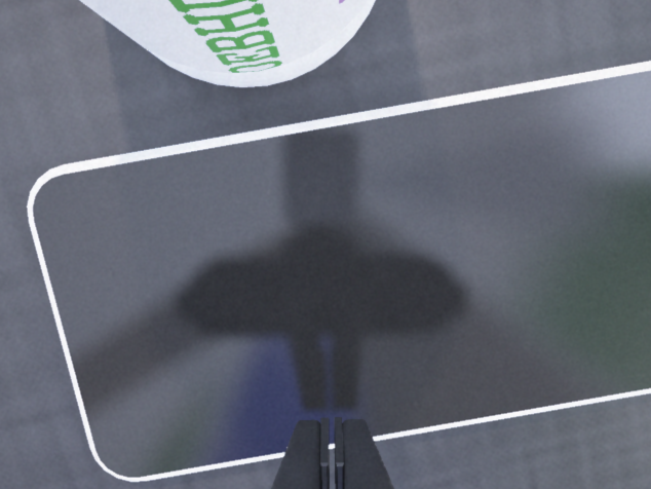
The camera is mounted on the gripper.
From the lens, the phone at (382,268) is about four inches away.
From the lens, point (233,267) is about four inches away.
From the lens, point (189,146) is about four inches away.
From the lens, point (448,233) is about four inches away.
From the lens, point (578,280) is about four inches away.
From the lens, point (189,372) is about four inches away.
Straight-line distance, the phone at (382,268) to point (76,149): three inches.
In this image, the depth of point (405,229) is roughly four inches.
